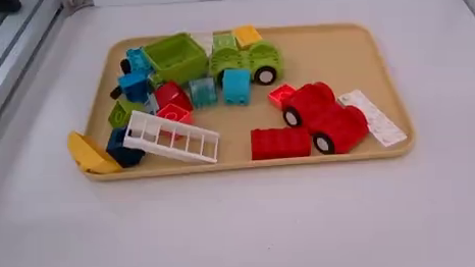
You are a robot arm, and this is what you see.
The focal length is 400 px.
the white ladder max extent: 0.098 m
